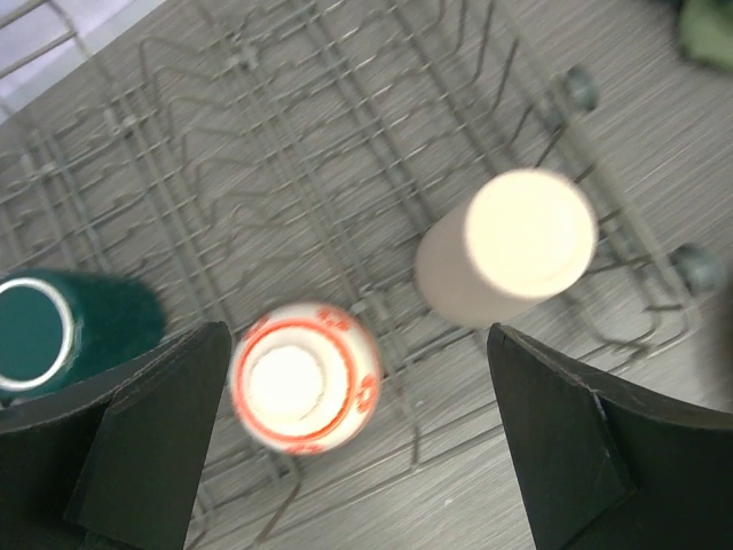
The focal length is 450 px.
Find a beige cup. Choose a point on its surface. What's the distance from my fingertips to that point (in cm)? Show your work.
Where the fingertips would meet: at (357, 332), depth ≈ 14.9 cm
Beige cup: at (515, 245), depth ≈ 20.3 cm
Forward = object depth - fingertip depth = 20.3 - 14.9 = 5.4 cm
Right of the fingertips ≈ 7.0 cm
Down from the fingertips ≈ -3.2 cm
Total distance = √(forward² + right² + down²) = √(5.4² + 7.0² + (-3.2)²) = 9.4 cm
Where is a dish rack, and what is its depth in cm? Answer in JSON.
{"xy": [281, 151], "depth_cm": 36.3}
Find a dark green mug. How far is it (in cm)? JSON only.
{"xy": [70, 325], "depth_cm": 27.5}
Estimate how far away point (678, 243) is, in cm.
32.2
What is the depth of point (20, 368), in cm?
27.5
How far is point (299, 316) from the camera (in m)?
0.312
